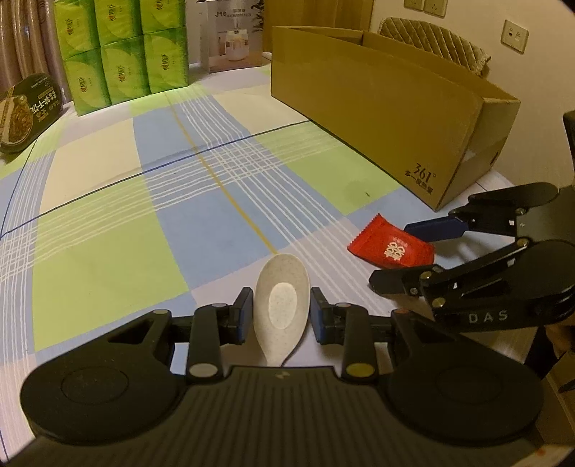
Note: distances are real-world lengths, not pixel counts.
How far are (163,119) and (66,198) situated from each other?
0.19 m

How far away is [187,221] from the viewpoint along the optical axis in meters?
0.22

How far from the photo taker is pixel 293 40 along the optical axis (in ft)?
1.00

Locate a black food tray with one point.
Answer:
[25, 111]

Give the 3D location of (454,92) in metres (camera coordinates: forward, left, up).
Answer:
(0.169, -0.144, 0.115)

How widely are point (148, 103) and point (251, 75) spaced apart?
225 millimetres

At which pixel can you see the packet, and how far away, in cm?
(390, 248), 18.8 cm

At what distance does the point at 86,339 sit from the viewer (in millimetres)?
138

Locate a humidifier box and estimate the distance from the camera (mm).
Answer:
(234, 36), 469 mm

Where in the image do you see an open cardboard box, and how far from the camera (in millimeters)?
(377, 108), 251 millimeters

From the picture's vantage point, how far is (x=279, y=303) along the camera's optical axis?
0.494 ft

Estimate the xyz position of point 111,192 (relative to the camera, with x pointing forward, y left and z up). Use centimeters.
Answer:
(24.3, 18.3, 4.0)

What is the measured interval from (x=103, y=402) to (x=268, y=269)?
4.73 inches

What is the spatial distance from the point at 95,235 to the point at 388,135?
1.007 ft

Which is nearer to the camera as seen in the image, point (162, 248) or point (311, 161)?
point (162, 248)

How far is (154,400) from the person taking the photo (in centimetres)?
4.6

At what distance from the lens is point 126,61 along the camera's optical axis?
1.172 ft

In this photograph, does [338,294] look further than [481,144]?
No

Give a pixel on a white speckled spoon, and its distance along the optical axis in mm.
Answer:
(281, 305), 150 mm

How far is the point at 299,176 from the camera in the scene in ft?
0.89

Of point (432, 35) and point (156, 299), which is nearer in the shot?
point (156, 299)

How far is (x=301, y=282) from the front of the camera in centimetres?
15.2
